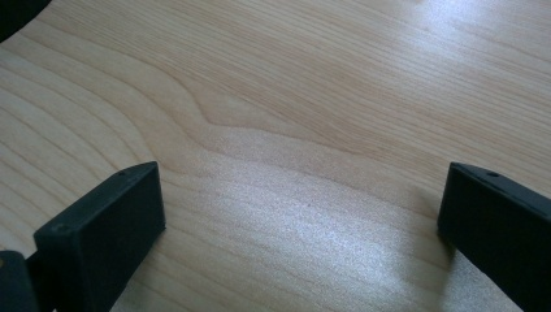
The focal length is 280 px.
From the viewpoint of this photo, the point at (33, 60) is 131 mm away.
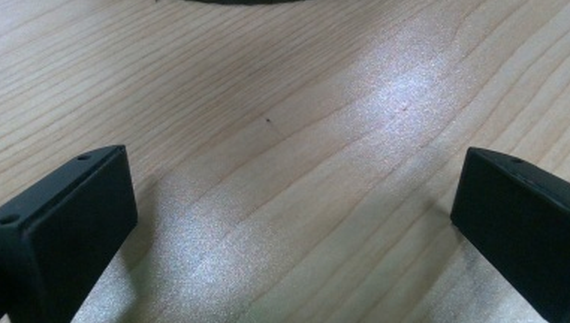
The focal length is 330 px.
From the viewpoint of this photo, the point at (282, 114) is 110 mm away.
